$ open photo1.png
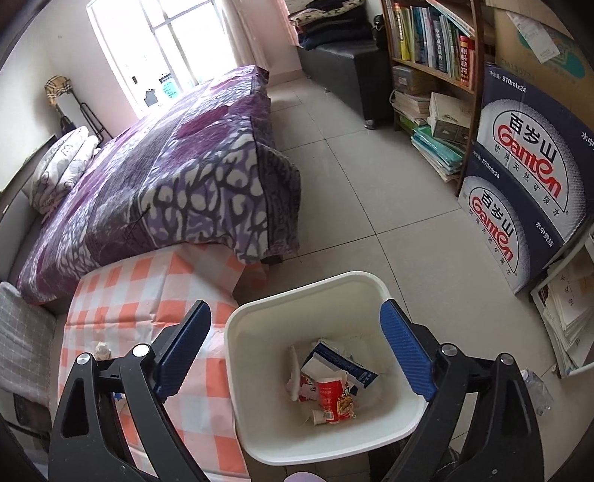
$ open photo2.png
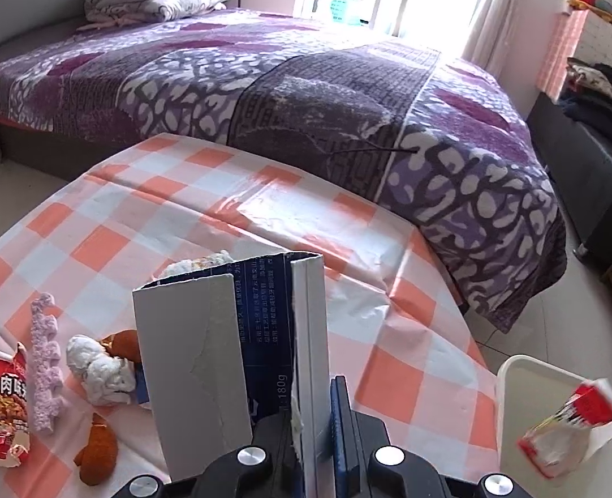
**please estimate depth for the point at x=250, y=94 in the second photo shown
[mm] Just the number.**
536

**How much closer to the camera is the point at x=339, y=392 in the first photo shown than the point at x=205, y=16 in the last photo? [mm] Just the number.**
1074

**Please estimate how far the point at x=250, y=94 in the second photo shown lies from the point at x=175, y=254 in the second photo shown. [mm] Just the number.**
319

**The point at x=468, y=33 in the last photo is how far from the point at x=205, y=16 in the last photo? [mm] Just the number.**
1618

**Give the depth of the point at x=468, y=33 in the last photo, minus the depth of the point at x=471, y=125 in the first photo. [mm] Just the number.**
1386

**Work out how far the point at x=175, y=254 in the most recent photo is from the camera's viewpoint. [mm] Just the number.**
360

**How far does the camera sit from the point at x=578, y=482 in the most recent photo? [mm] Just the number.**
277

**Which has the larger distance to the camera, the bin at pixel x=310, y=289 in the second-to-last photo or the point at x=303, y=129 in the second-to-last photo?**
point at x=303, y=129 in the second-to-last photo

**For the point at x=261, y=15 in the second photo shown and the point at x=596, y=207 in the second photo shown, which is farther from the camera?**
point at x=261, y=15 in the second photo shown

